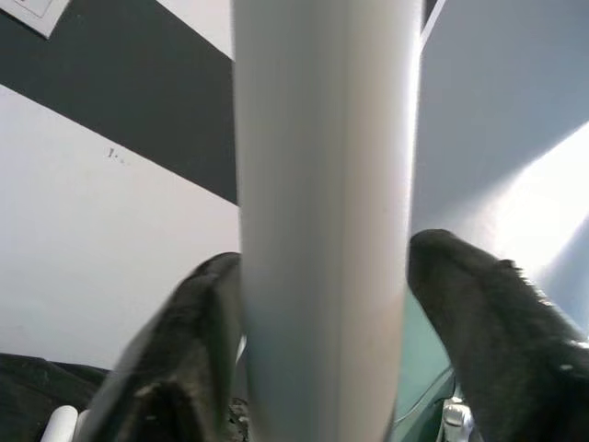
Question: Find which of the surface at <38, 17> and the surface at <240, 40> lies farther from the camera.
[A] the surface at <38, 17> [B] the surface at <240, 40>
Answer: [A] the surface at <38, 17>

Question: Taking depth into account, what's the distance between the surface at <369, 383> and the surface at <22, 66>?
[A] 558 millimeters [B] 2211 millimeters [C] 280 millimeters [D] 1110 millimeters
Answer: [A] 558 millimeters

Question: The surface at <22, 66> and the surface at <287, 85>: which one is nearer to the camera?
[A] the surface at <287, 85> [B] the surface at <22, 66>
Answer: [A] the surface at <287, 85>

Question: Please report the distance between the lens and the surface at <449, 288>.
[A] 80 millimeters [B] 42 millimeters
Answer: [A] 80 millimeters

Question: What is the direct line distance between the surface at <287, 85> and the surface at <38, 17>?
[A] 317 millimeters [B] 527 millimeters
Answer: [B] 527 millimeters

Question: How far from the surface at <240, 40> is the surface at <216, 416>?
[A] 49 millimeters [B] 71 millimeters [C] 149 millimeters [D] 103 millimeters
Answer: [B] 71 millimeters

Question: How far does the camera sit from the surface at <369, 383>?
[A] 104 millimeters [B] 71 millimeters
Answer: [B] 71 millimeters

